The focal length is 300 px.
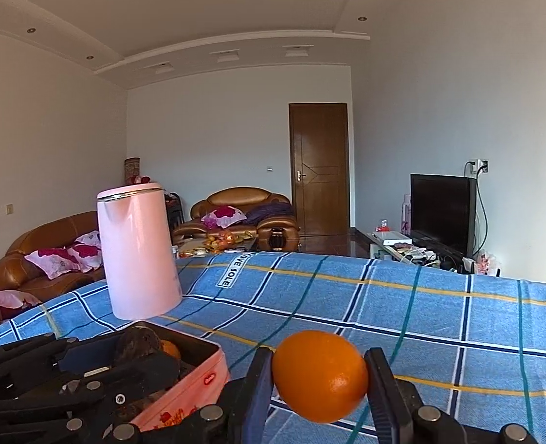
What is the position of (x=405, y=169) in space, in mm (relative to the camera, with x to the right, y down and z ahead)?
(1182, -516, 2523)

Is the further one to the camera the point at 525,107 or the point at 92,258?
the point at 92,258

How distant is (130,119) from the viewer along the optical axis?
4.246 meters

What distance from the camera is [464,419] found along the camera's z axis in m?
0.171

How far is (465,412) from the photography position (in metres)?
0.179

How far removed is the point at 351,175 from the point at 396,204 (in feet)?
5.834

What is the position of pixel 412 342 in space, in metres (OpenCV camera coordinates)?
(0.162, 0.137, 0.302)

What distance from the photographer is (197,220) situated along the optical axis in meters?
3.804

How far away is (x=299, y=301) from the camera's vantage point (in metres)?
0.424

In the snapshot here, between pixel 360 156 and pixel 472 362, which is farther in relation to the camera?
pixel 360 156

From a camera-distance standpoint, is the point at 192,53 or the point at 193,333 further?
the point at 192,53

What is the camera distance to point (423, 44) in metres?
1.887

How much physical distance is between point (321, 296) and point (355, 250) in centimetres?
346.1

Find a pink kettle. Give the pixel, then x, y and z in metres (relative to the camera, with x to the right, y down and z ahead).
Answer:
(138, 250), at (-0.216, 0.037, 0.443)

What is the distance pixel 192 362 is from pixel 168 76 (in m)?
4.816

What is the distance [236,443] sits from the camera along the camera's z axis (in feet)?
0.202

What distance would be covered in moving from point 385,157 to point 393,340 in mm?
3043

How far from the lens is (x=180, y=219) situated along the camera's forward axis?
4.238 metres
